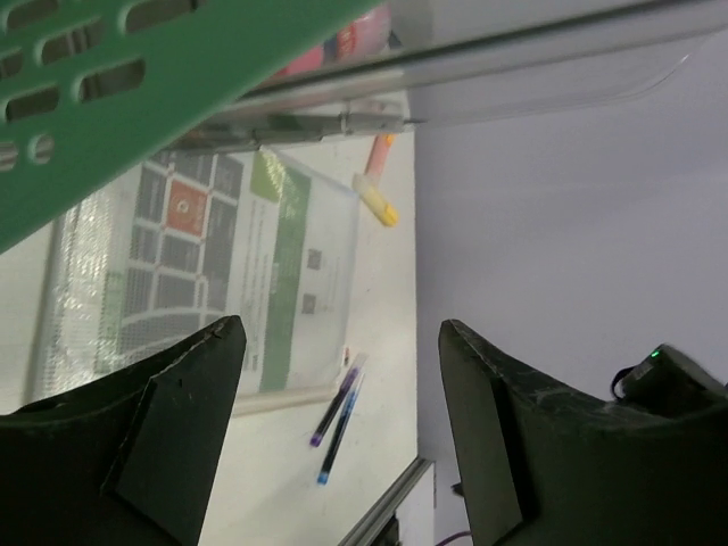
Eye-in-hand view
- Let me know the depth of the pale yellow marker seen at (375, 200).
- 59.7 centimetres
- Checking: how far is pixel (82, 176) from my camera right now?
- 10.4 centimetres
- depth check: pixel (497, 138) vs pixel (147, 180), which is farther
- pixel (497, 138)
